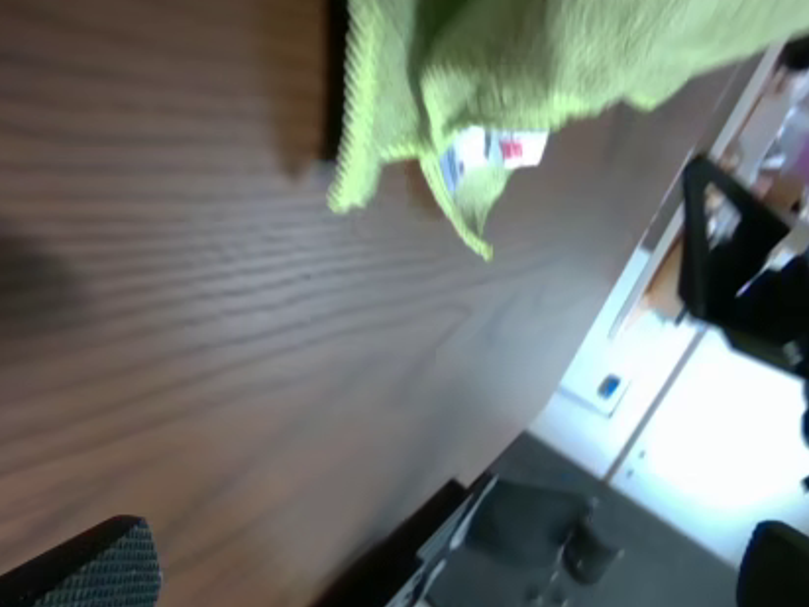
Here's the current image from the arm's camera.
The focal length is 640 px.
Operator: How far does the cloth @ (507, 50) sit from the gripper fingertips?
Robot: 8.8 cm.
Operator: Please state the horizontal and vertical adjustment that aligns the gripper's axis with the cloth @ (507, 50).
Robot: Right by 1.3 cm and up by 6.6 cm.
